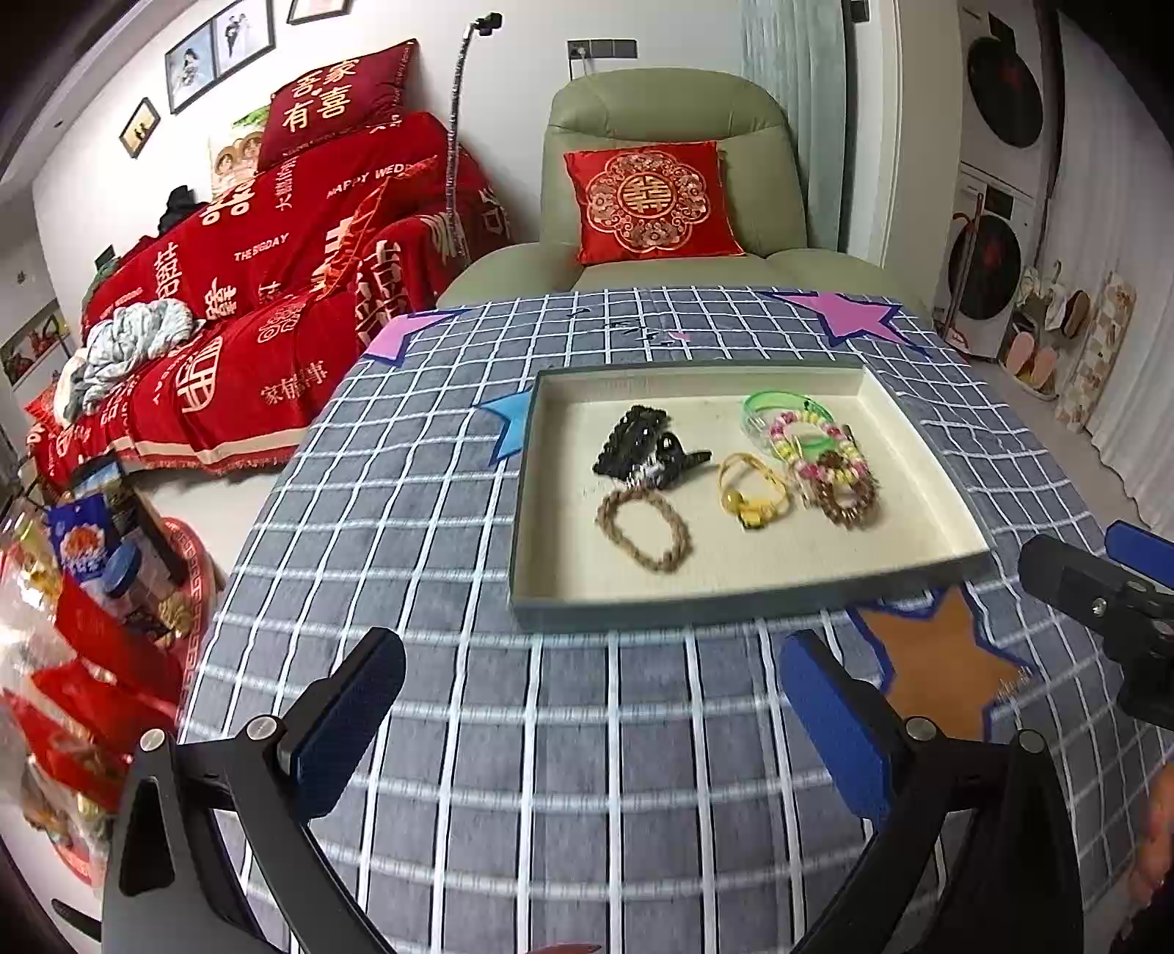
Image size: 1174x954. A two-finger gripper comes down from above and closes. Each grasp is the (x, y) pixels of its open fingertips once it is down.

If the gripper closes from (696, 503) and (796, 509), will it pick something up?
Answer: No

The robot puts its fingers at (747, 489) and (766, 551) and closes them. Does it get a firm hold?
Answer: Yes

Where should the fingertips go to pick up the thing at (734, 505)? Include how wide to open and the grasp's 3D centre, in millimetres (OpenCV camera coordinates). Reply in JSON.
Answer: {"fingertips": [[699, 494], [786, 539]], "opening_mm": 64, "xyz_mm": [94, 9, 274]}

